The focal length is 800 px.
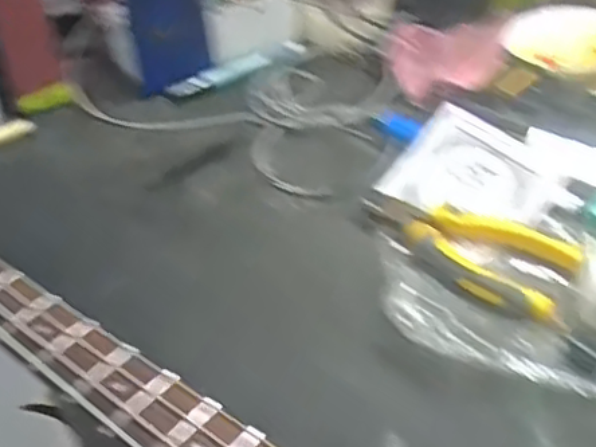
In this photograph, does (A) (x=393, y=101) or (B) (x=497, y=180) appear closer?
(B) (x=497, y=180)

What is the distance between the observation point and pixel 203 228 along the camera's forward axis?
61.8 cm

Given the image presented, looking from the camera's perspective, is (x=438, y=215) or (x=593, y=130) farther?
(x=593, y=130)

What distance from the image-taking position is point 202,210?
2.084 ft

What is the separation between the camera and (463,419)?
455 mm

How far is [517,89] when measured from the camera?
63.6cm

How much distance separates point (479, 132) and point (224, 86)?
0.848ft

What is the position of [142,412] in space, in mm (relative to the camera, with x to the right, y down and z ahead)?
(-82, 100, 417)

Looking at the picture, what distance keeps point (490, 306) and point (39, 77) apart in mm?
487

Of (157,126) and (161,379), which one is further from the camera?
(157,126)

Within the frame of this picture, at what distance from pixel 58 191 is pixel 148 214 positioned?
89mm

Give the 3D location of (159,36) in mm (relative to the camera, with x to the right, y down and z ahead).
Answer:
(-128, -172, 730)

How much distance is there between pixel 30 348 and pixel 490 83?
402 millimetres

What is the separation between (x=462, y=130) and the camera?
60.7 cm

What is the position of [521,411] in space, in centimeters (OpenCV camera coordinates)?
(12.4, 10.5, 45.8)

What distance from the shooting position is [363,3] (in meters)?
0.804

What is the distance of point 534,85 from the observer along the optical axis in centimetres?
64.4

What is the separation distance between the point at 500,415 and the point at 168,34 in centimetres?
45.8

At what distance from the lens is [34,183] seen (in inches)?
26.80

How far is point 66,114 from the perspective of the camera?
74.0 cm

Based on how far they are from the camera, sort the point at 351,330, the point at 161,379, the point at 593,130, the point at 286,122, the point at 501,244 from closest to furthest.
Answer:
the point at 161,379 < the point at 351,330 < the point at 501,244 < the point at 593,130 < the point at 286,122

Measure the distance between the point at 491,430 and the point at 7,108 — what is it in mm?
516

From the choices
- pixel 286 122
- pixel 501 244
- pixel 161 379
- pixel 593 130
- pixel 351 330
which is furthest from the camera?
pixel 286 122
